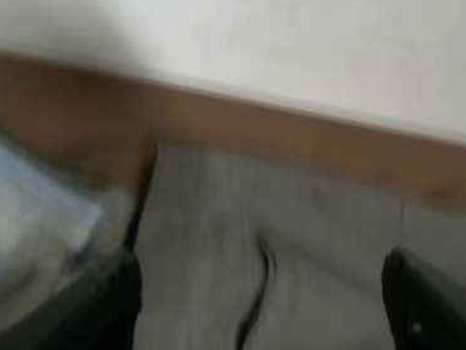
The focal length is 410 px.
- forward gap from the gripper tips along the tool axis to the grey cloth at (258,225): 24 cm
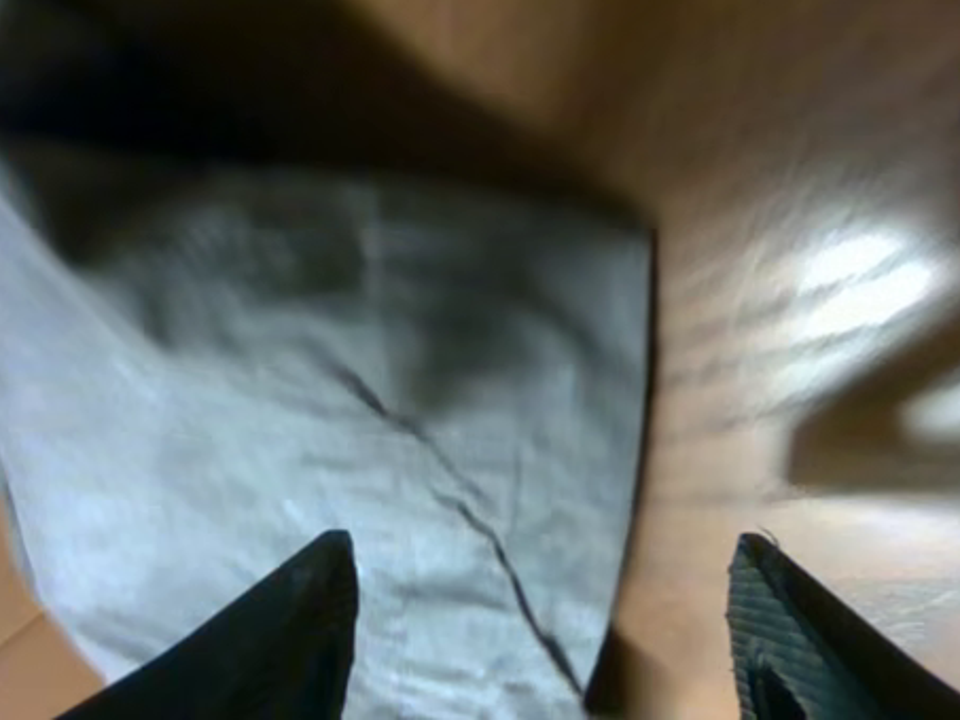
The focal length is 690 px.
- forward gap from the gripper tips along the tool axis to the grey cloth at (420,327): 3 cm
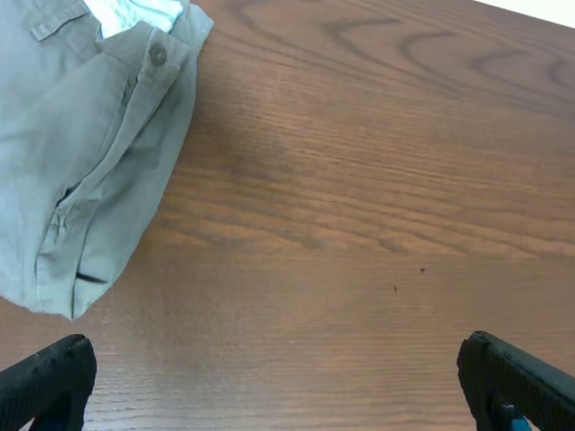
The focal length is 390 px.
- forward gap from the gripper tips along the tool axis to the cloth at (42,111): 22 cm
